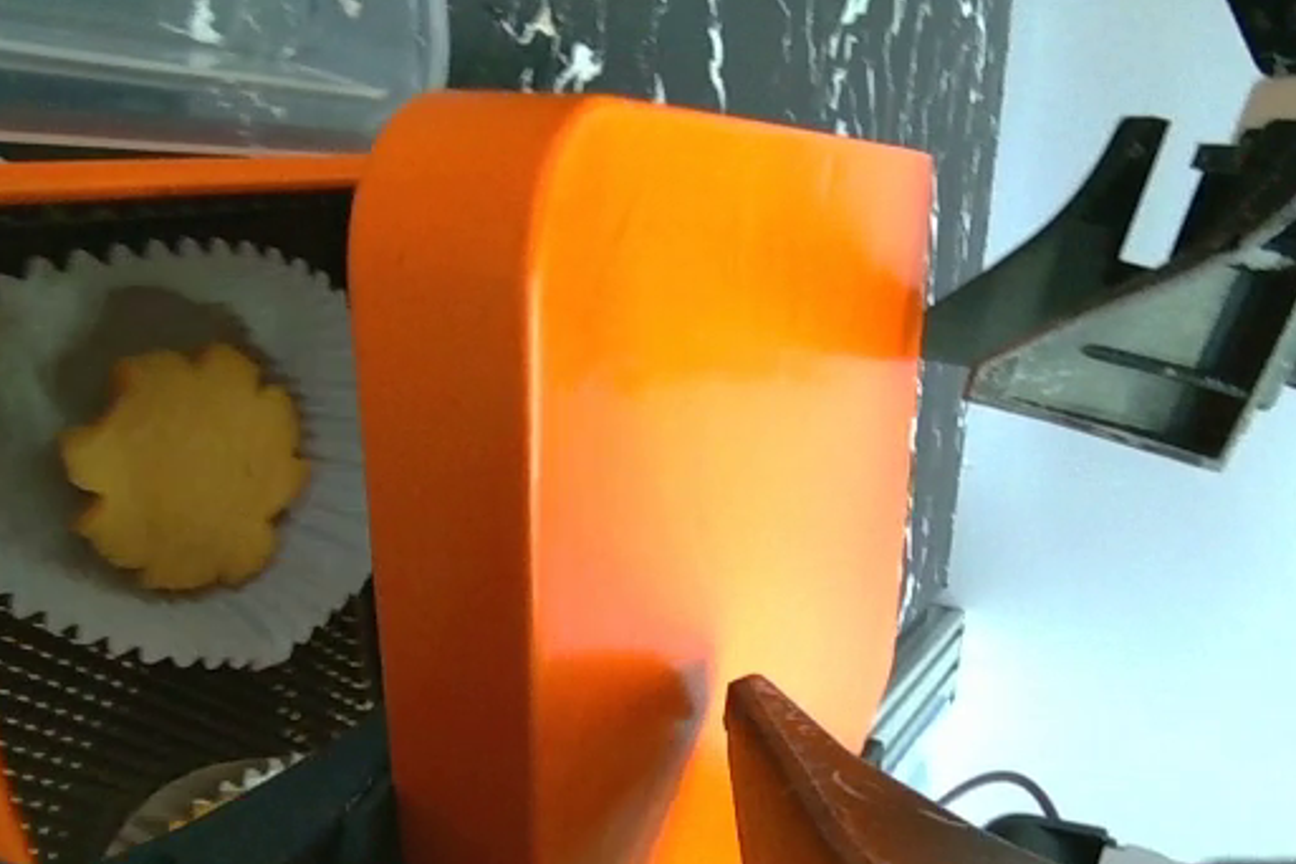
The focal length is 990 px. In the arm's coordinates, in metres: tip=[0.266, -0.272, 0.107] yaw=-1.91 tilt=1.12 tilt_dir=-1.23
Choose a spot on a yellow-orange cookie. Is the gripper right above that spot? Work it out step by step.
Yellow-orange cookie: at (190, 463)
Going straight down, the gripper lands at: (287, 613)
Gap right in the image ≈ -0.014 m
Gap up in the image ≈ 0.030 m
Image right, in the arm's axes = (cos(yaw), sin(yaw)) = (cos(-1.91), sin(-1.91)) = (-0.333, -0.943)
Image up, in the arm's axes = (-sin(yaw), cos(yaw)) = (0.943, -0.333)
Move = gap right × image right + gap up × image up = -0.014 × (-0.333, -0.943) + 0.030 × (0.943, -0.333) = (0.033, 0.003) m
New position = tip + move = (0.266, -0.272) + (0.033, 0.003) = (0.299, -0.269) m
Length of the move = √(0.033² + 0.003²) = 0.033 m
Lined up (within 0.02 m)? 0.033 ≥ 0.02, so no
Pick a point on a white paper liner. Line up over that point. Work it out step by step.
White paper liner: at (54, 329)
Going straight down, the gripper lands at: (287, 613)
Gap right in the image ≈ -0.036 m
Gap up in the image ≈ 0.053 m
Image right, in the arm's axes = (cos(yaw), sin(yaw)) = (cos(-1.91), sin(-1.91)) = (-0.333, -0.943)
Image up, in the arm's axes = (-sin(yaw), cos(yaw)) = (0.943, -0.333)
Move = gap right × image right + gap up × image up = -0.036 × (-0.333, -0.943) + 0.053 × (0.943, -0.333) = (0.062, 0.016) m
New position = tip + move = (0.266, -0.272) + (0.062, 0.016) = (0.328, -0.256) m
Length of the move = √(0.062² + 0.016²) = 0.064 m
Lined up to begin with (within 0.02 m)? 0.064 ≥ 0.02, so no
